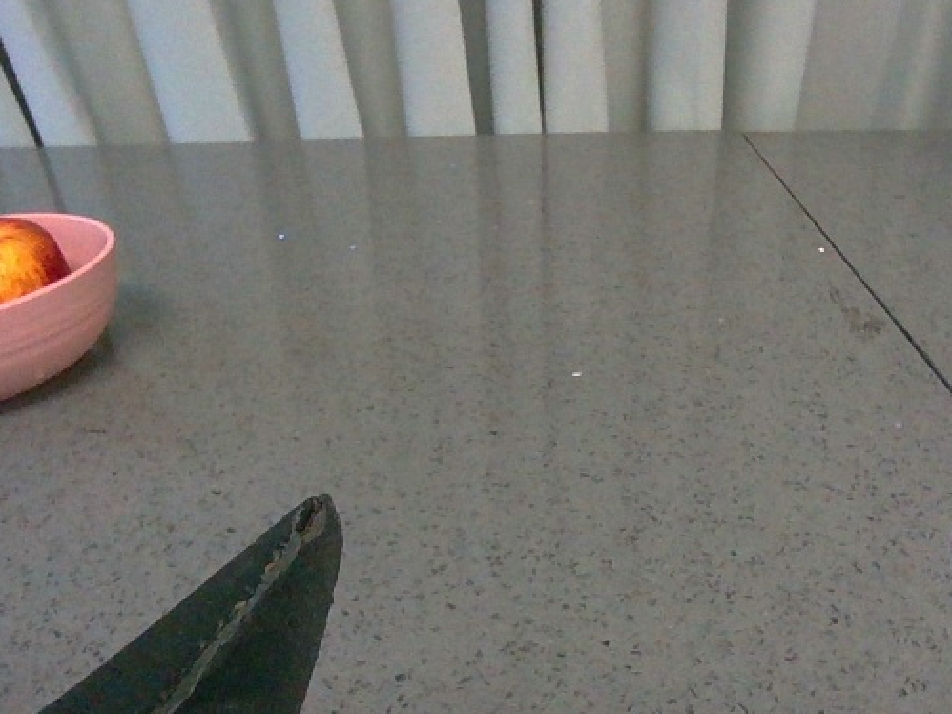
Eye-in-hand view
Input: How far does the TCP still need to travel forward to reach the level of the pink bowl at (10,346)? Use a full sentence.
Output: The approach depth from the fingertips to the pink bowl at (10,346) is about 19.3 centimetres.
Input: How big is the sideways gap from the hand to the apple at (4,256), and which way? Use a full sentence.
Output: The left-right offset of the apple at (4,256) with respect to the end effector is 26.5 centimetres left.
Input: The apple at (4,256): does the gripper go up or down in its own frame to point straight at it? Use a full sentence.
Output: For pointing at the apple at (4,256), the required vertical shift in the tool frame is down.
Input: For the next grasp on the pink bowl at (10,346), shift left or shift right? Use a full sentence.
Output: Relative to the gripper, the pink bowl at (10,346) is on the left.
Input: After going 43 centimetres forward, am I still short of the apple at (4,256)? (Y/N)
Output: N
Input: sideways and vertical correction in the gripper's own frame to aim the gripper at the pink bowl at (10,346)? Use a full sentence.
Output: The in-plane displacement from the gripper axis to the pink bowl at (10,346) amounts to 23.8 centimetres left and 8.9 centimetres down.
